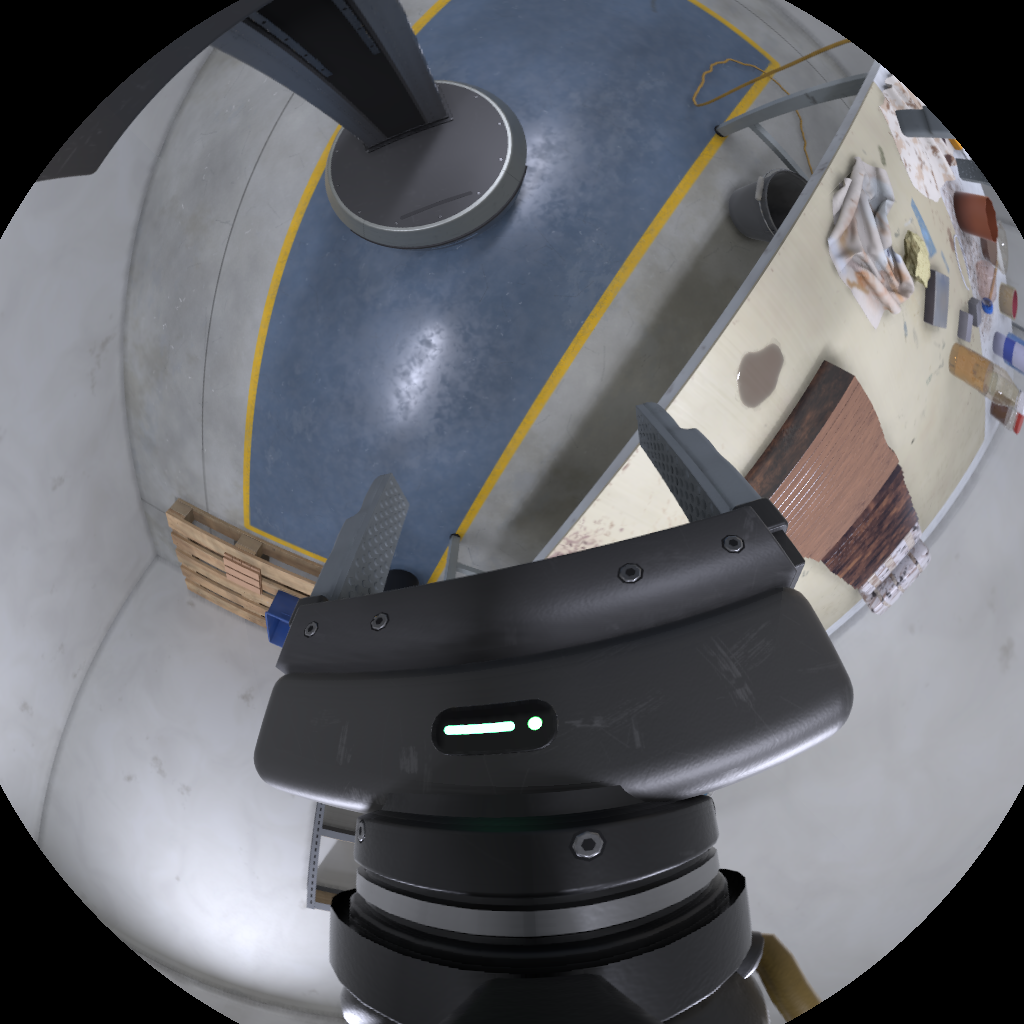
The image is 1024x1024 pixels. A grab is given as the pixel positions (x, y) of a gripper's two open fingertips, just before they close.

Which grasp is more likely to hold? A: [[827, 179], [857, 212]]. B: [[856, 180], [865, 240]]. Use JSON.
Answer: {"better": "A", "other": "finger_hits_object"}

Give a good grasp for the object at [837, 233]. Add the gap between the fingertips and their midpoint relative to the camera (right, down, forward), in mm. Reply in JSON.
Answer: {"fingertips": [[839, 171], [846, 233]], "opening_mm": 88, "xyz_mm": [405, -378, 155]}

